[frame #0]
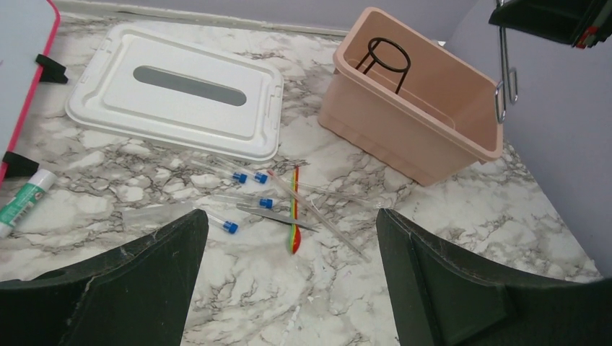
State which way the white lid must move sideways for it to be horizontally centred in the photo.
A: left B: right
B
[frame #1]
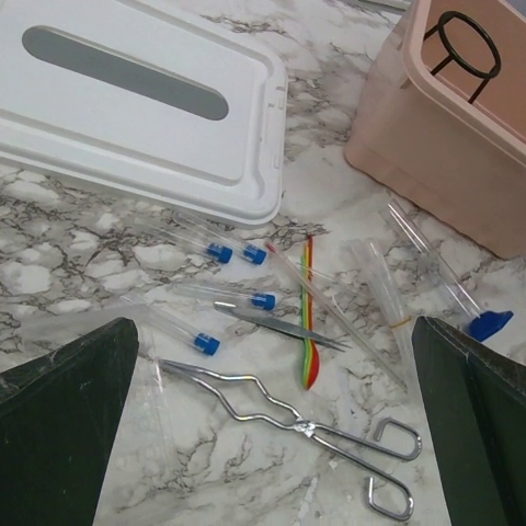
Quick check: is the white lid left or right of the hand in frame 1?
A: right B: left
B
